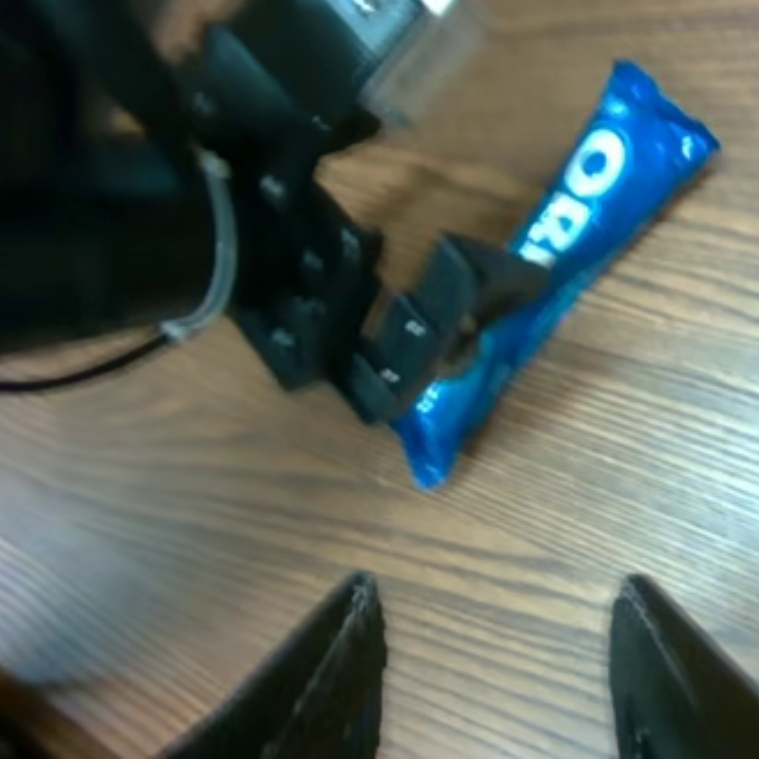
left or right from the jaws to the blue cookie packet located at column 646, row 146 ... right
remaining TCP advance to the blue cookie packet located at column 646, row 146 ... 0.23 metres
